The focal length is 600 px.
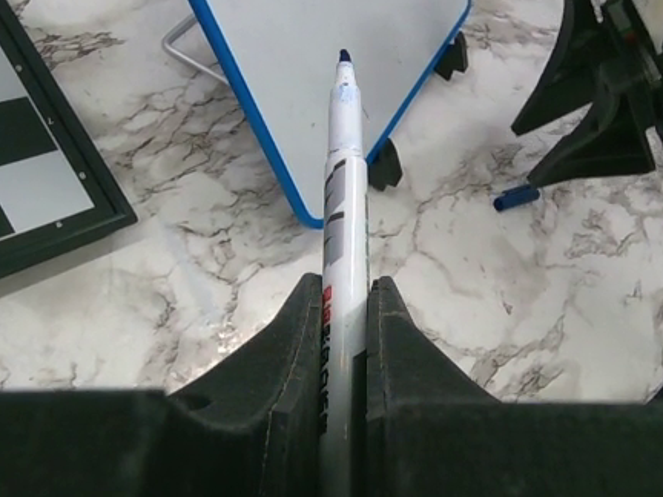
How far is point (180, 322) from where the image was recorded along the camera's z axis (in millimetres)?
314

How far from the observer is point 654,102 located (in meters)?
0.319

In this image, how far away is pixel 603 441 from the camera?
3.3 centimetres

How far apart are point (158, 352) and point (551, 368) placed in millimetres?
246

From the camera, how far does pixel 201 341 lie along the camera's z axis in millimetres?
314

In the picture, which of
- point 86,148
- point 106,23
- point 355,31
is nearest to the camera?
point 86,148

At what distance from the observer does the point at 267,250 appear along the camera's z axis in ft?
1.150

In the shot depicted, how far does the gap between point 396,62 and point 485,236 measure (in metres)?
0.136

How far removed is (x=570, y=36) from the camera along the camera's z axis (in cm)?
35.4

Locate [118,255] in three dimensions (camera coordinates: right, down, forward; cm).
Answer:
(-10.9, 0.3, 31.7)

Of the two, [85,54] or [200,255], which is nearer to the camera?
[200,255]

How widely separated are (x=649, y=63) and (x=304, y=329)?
280mm

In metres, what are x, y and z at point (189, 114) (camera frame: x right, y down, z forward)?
(-0.087, -0.083, 0.372)

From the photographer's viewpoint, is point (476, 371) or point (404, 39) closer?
point (476, 371)

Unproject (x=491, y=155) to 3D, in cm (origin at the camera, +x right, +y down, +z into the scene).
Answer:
(12.6, -7.3, 46.1)

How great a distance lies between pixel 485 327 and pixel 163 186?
0.216m

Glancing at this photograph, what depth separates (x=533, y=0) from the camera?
592 mm

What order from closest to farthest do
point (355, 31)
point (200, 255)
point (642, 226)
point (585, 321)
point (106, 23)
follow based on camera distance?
point (200, 255) → point (355, 31) → point (106, 23) → point (585, 321) → point (642, 226)

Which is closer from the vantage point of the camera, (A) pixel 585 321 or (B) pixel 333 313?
(B) pixel 333 313

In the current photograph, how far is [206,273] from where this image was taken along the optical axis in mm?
331

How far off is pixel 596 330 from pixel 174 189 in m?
0.302

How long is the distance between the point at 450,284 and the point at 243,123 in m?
0.169

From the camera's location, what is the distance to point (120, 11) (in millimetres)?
388
